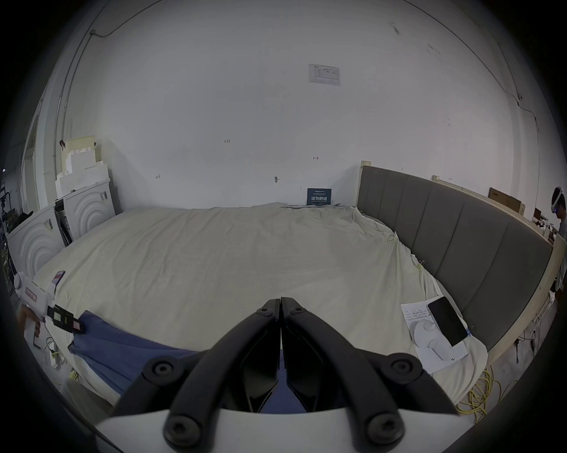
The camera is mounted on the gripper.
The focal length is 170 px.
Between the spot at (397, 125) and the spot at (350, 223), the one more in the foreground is the spot at (350, 223).
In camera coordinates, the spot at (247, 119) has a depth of 38.1 inches.
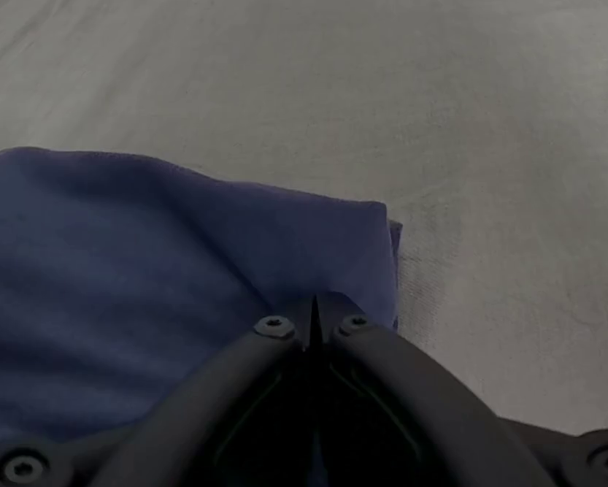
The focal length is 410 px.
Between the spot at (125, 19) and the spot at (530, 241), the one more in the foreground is the spot at (530, 241).
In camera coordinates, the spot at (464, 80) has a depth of 8.7 inches.
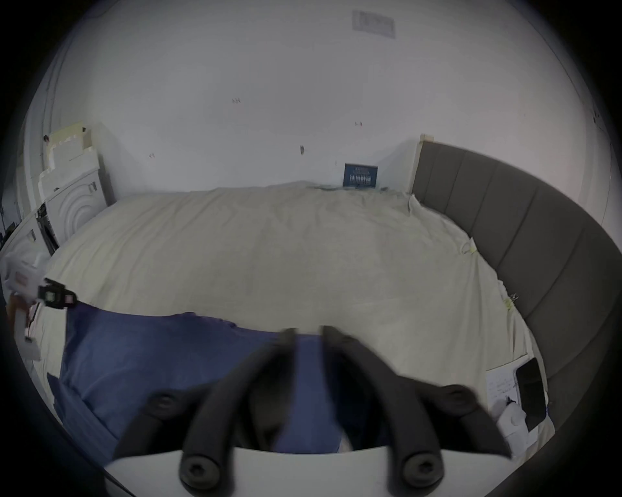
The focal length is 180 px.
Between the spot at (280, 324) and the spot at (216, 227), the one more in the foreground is the spot at (280, 324).
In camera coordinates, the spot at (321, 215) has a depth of 22.6 inches.
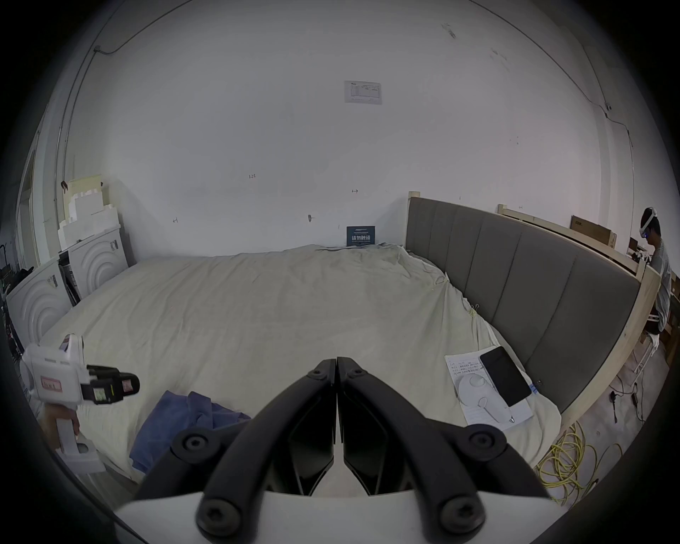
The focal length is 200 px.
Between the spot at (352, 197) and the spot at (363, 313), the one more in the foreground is the spot at (363, 313).
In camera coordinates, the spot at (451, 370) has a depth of 14.4 inches.
